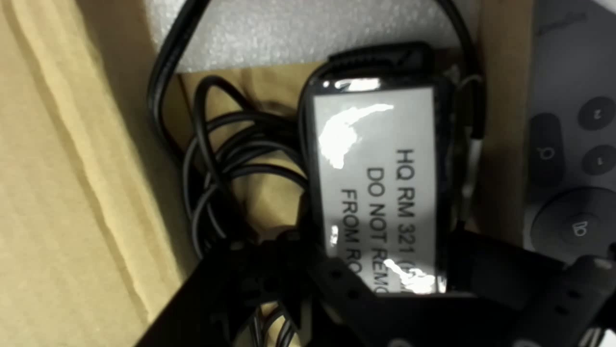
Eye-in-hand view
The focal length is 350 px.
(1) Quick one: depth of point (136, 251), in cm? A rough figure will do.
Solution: 12 cm
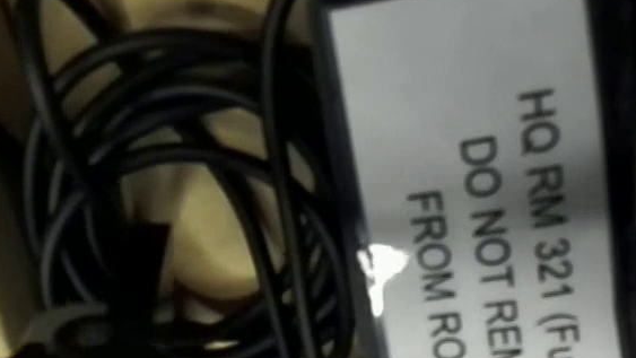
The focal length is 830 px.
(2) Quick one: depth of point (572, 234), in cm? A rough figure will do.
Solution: 14 cm
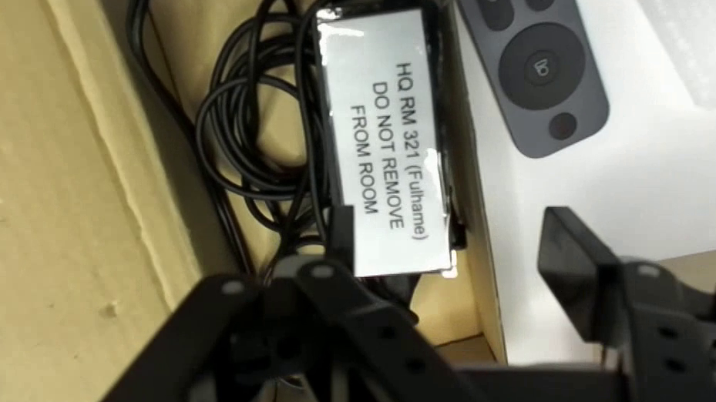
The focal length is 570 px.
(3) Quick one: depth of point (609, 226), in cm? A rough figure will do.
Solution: 29 cm
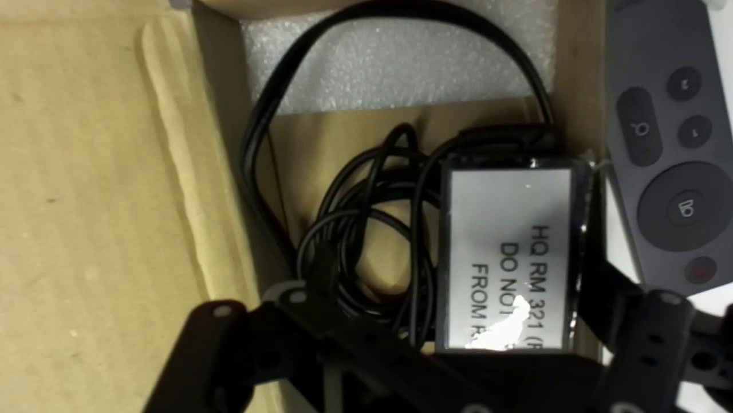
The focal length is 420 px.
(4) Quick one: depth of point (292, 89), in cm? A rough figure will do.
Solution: 17 cm
